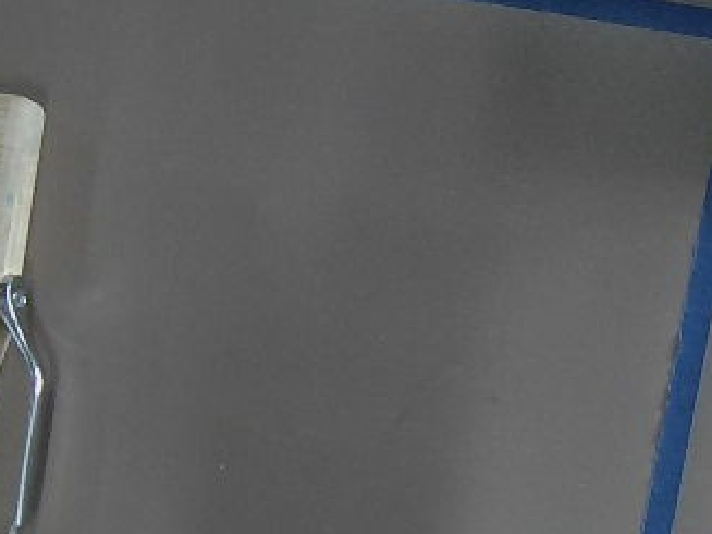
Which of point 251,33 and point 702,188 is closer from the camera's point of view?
point 702,188

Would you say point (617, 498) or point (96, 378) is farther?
point (96, 378)

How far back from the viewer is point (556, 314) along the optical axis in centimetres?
33.6

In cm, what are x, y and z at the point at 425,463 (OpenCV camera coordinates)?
(2.4, 6.7, 33.9)

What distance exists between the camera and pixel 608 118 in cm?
33.8

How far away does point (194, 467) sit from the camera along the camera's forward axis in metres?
0.352

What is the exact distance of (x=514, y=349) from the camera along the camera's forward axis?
0.337 meters

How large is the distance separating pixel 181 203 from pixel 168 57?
0.051m

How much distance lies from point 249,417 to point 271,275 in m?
0.049

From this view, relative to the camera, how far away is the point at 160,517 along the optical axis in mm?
353

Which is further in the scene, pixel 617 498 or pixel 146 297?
pixel 146 297

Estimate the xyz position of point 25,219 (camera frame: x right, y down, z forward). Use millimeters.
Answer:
(-114, -16, 364)

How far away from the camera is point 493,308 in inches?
13.37

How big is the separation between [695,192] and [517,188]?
6.0 centimetres

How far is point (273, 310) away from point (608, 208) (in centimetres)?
12.0

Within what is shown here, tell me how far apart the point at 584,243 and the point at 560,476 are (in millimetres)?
79

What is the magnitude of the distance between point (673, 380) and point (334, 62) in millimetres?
159

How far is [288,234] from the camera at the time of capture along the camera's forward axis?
1.158 feet

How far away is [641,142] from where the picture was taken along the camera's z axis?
0.335 metres

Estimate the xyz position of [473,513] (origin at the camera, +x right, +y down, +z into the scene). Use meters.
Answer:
(0.040, 0.084, 0.336)

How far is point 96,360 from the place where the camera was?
0.361m
